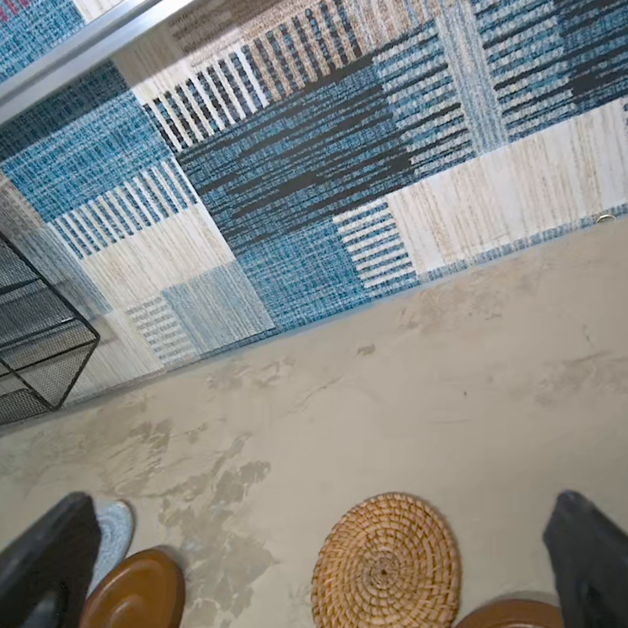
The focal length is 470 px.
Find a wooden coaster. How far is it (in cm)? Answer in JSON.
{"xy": [136, 602], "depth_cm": 38.6}
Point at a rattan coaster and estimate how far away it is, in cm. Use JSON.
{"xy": [388, 559], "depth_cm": 32.3}
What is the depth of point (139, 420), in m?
0.61
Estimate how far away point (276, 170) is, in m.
0.55
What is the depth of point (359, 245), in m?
0.58
